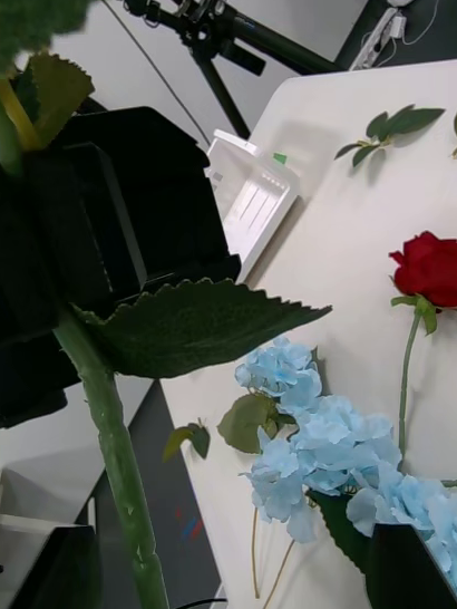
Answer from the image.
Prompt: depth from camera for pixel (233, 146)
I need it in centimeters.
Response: 82.6

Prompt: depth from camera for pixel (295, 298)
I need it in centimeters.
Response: 67.0

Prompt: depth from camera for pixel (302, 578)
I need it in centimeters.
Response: 46.1

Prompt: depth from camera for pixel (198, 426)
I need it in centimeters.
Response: 75.4

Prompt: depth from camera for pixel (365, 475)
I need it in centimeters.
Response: 36.6

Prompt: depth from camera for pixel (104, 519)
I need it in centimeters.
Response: 292.8

